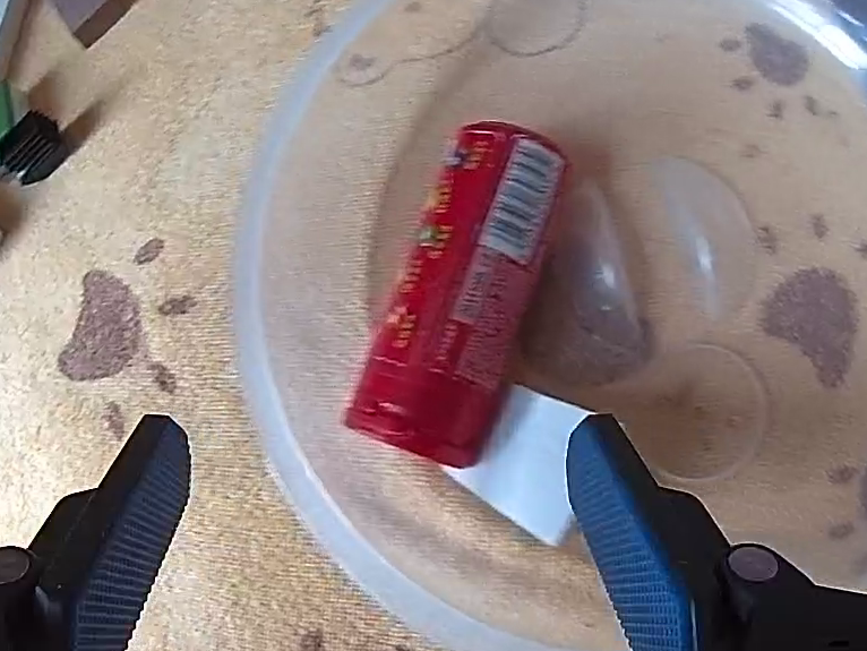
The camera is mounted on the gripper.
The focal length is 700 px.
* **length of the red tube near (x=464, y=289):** 4 in
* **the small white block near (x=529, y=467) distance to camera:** 6 in
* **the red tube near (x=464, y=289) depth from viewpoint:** 7 in
